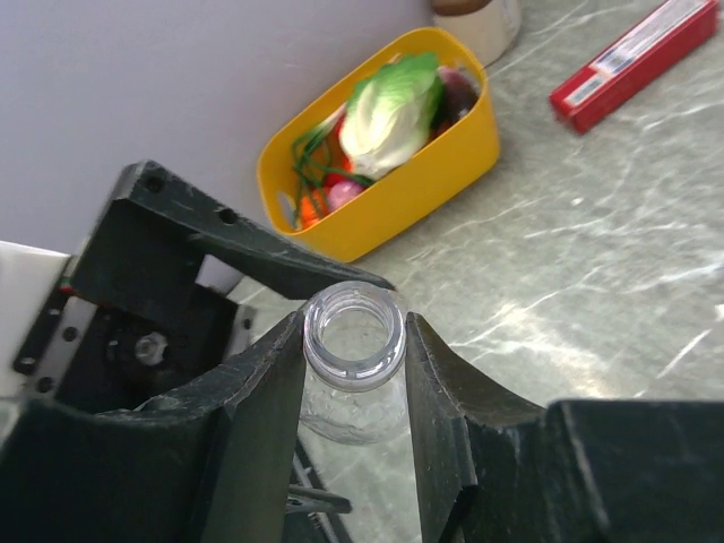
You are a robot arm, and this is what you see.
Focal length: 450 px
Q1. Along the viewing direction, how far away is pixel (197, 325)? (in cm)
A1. 22.3

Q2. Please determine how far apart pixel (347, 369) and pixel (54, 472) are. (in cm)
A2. 9.8

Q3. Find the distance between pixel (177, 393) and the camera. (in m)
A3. 0.082

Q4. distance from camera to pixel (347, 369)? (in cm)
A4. 13.2

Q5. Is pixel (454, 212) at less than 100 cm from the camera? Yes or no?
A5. yes

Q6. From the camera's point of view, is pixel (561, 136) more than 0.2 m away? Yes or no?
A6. yes

